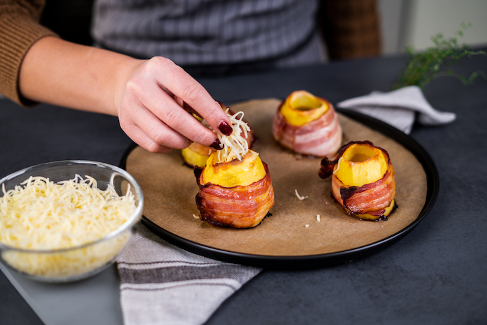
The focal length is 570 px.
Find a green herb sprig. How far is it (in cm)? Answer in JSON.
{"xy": [437, 61], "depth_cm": 71.7}
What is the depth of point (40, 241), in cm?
43.7
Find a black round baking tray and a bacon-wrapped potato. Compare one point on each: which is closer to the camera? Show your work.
Black round baking tray: at (328, 256), depth ~ 47.4 cm
Bacon-wrapped potato: at (362, 180), depth ~ 53.4 cm
Comparison: 47.4 < 53.4
Closer: black round baking tray
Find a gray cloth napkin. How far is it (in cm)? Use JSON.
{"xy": [399, 108], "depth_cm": 72.0}
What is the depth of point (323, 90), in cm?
82.9
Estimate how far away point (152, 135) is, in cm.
52.8
